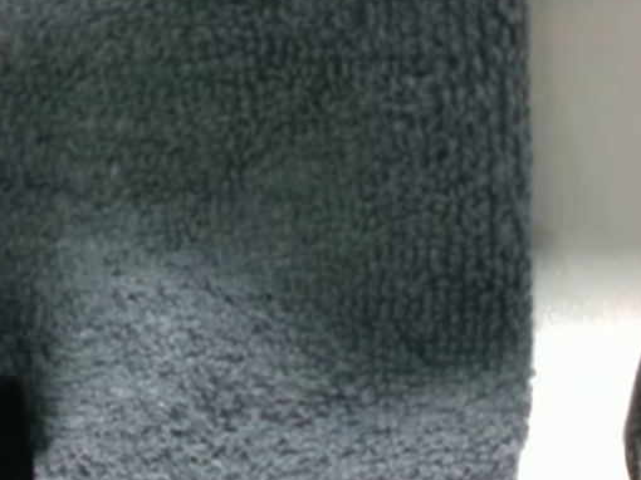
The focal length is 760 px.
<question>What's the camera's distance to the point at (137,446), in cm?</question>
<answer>12.2 cm</answer>
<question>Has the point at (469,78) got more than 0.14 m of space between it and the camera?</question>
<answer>no</answer>
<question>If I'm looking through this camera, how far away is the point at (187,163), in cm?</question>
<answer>10.5 cm</answer>
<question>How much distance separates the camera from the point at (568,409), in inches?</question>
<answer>4.7 in</answer>
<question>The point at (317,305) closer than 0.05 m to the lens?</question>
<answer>no</answer>
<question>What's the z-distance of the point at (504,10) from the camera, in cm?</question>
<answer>9.4 cm</answer>
